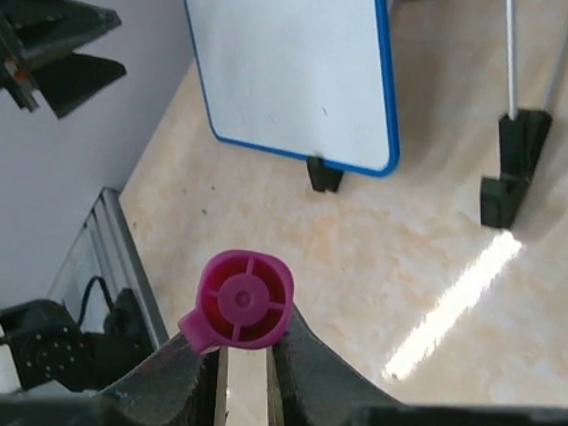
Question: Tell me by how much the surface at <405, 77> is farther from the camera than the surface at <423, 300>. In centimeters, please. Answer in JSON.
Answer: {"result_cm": 5.8}

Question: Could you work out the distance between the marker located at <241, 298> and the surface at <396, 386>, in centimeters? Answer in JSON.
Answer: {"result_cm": 28.1}

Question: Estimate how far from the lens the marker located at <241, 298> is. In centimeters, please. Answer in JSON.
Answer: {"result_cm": 9.1}

